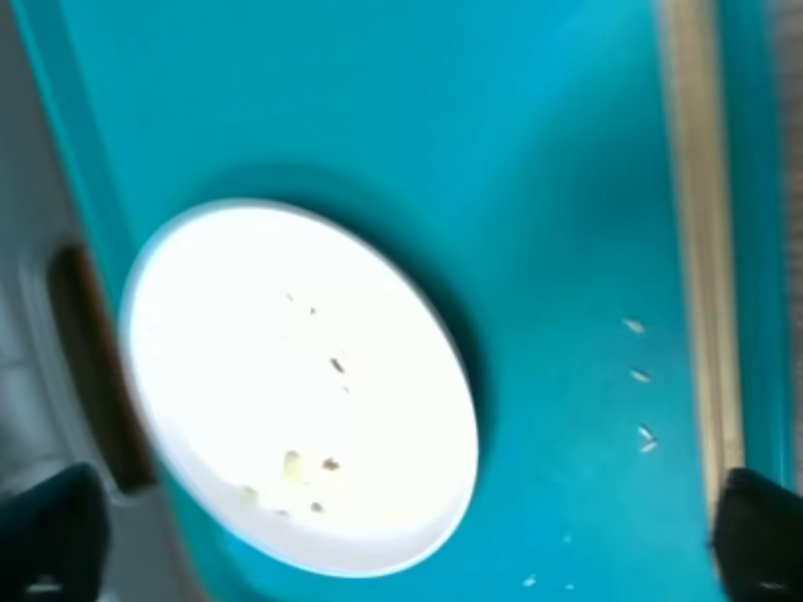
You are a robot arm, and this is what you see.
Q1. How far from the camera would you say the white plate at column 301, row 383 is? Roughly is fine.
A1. Looks like 316 millimeters.

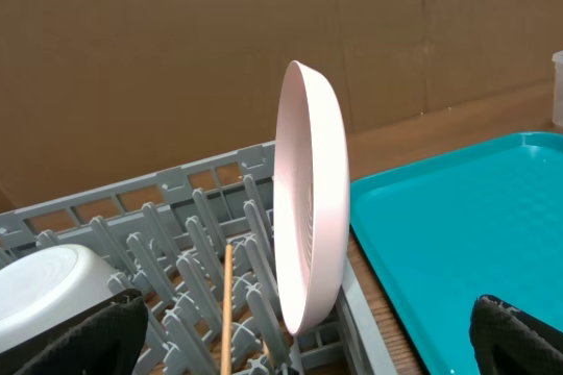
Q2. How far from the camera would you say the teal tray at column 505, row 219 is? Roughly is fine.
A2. Looks like 346 millimeters.

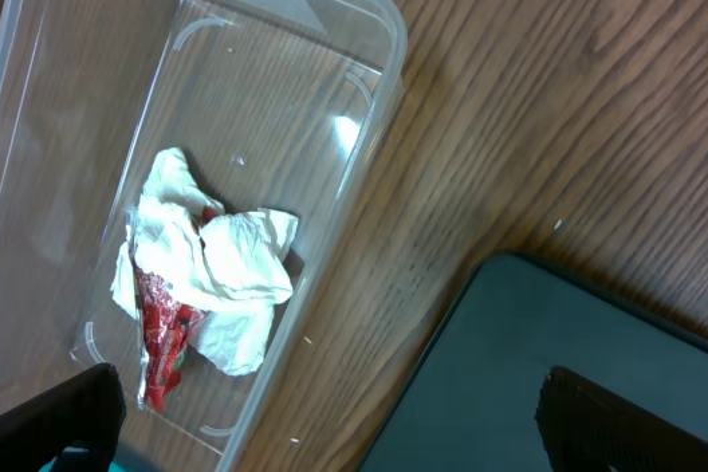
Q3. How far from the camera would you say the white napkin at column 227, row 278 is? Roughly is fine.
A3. Looks like 260 millimeters.

